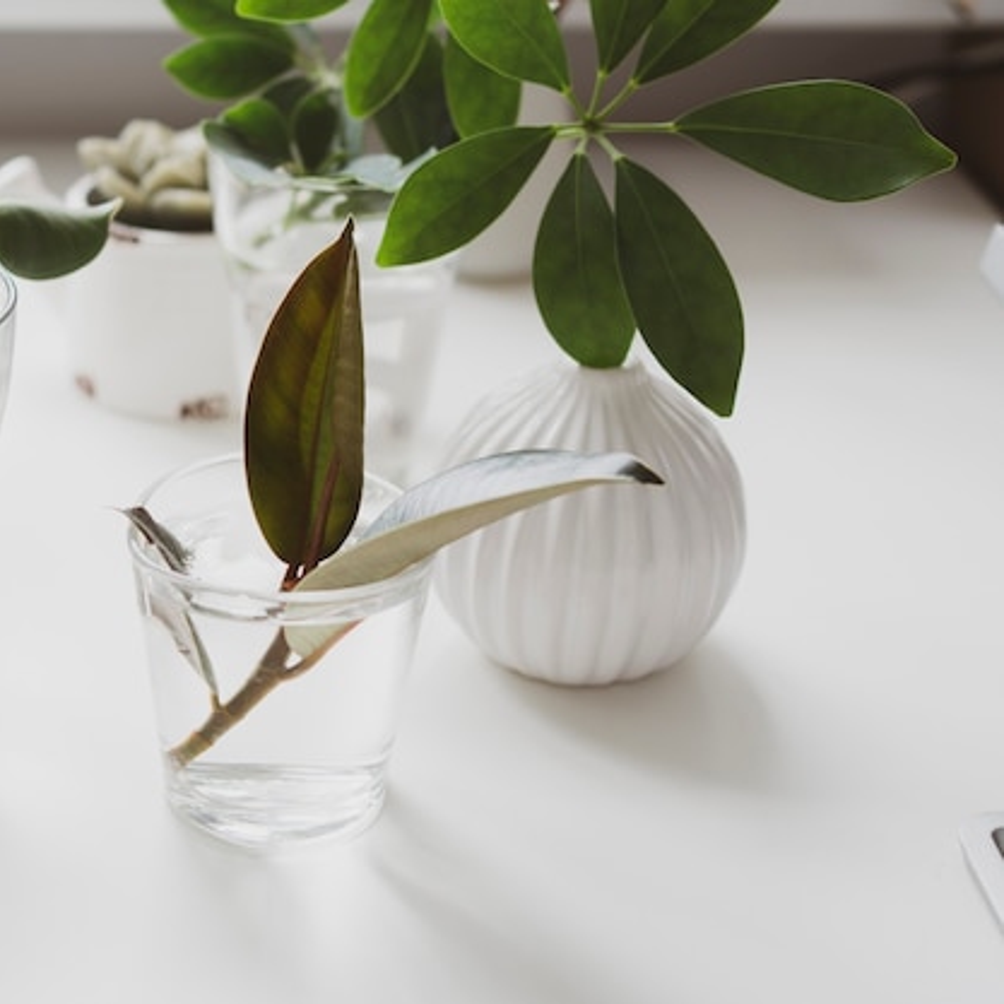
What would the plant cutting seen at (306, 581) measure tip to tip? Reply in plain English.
17.5 cm, roughly.
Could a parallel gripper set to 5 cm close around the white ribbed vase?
no
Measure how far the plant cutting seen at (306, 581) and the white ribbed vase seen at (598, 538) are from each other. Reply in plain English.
Approximately 12.0 cm.
